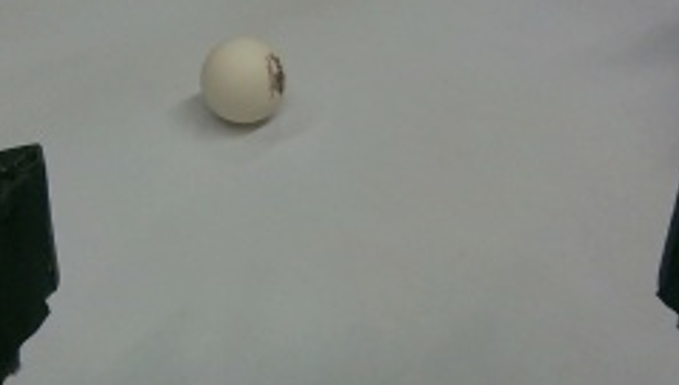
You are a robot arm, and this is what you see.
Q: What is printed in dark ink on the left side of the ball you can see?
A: The dark mark is on its right side, and it isn't readable.
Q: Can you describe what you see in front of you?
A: A small off-white ball with a dark printed mark sits on a plain, pale grey surface, towards the upper left. The dark tips of my gripper show at the left and right edges. Nothing else is on the surface in view.
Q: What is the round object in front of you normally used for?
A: Playing a game, such as table tennis.
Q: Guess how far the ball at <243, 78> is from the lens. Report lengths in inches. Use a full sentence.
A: In camera coordinates, the ball at <243, 78> has a depth of 10.6 in.
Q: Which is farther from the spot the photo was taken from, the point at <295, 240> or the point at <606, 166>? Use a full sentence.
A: From the camera's viewpoint, the farther of the point at <295, 240> and the point at <606, 166> is the point at <606, 166>.
